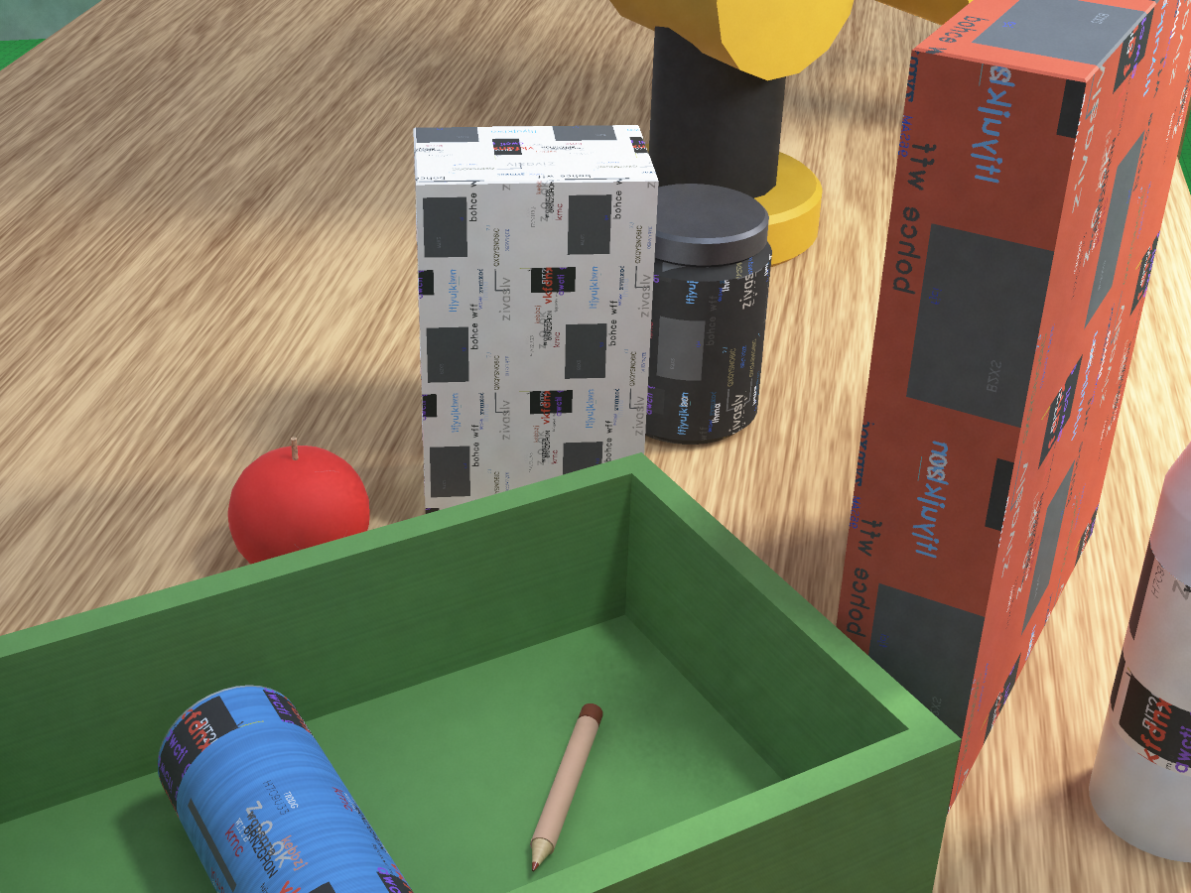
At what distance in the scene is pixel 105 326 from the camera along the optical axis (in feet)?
3.054

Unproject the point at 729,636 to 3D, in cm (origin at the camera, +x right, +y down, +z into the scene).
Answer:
(5.1, 7.3, 64.0)

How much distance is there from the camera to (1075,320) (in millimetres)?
571

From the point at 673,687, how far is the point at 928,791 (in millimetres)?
148

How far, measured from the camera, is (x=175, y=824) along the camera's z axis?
603 mm

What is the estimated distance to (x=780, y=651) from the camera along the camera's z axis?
61.0cm

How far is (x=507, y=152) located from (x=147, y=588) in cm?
24.5

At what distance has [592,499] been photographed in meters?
0.674

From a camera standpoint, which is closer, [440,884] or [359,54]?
[440,884]

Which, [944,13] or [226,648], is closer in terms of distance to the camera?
[226,648]

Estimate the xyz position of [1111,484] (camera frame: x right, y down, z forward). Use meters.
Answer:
(0.253, 0.019, 0.821)

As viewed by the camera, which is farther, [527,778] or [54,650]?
[527,778]

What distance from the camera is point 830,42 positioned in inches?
38.44

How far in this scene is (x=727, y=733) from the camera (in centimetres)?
65.3

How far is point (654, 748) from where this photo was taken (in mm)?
645

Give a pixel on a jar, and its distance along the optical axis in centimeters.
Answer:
[707,314], 79.7 centimeters

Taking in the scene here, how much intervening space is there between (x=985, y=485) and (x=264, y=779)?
0.838ft

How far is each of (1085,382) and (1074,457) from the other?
0.042 meters
